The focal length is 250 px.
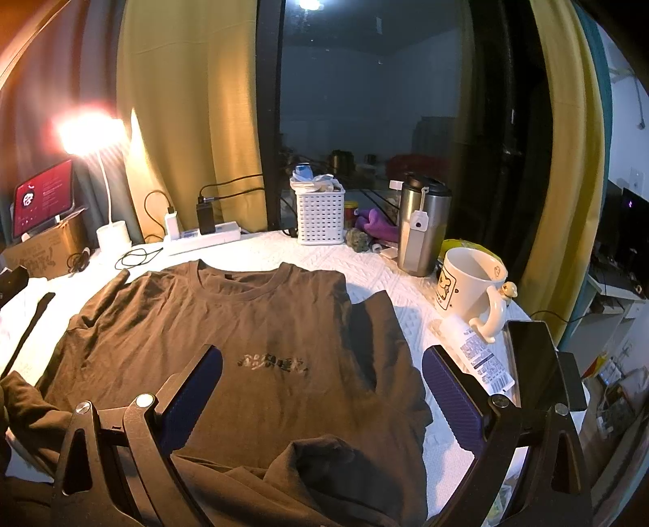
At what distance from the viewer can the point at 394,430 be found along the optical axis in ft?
0.61

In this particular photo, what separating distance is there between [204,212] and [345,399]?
1.566 feet

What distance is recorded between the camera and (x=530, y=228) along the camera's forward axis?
0.61m

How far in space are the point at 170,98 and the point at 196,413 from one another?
0.59 meters

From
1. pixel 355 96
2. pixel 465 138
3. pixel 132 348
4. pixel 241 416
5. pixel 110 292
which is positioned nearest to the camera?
pixel 241 416

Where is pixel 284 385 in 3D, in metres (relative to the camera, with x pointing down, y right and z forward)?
(0.110, -0.038, 0.238)

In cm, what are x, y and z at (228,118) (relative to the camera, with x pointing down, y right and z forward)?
(-32.9, -19.3, 41.3)

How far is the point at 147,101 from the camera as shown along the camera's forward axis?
0.33 meters

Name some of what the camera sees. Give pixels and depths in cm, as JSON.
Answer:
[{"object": "brown shirt", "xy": [252, 336], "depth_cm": 29.5}, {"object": "mug", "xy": [466, 288], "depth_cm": 28.2}]

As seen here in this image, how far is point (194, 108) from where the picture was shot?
403mm

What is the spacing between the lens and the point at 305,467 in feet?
0.49

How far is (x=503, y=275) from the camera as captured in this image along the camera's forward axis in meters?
0.28

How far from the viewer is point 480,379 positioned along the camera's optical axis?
0.711 feet

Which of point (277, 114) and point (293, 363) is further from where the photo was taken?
point (277, 114)

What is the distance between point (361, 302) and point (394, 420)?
17.7cm

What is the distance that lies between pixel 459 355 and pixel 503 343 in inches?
3.59

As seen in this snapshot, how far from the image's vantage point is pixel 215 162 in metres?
0.49

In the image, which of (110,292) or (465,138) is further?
(465,138)
